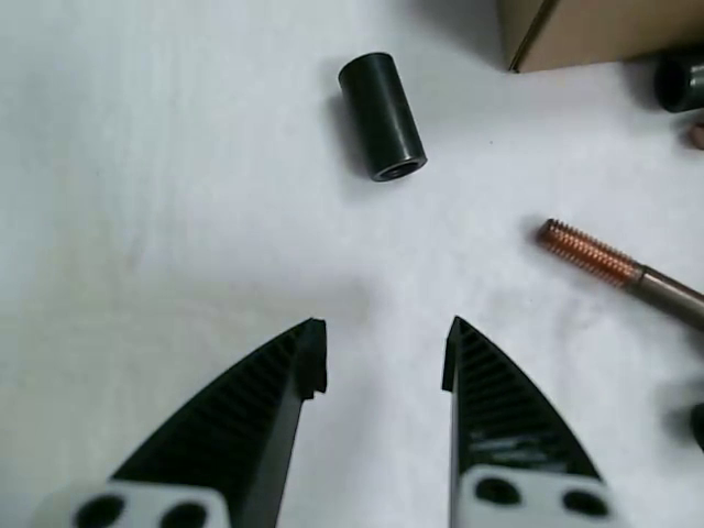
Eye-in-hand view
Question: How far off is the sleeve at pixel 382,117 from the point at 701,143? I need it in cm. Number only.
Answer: 10.6

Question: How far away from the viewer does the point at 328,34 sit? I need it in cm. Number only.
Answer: 17.9

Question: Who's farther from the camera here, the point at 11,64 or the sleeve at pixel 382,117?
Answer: point at 11,64

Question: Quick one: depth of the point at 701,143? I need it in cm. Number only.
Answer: 16.2

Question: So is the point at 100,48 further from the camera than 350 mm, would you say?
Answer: No.

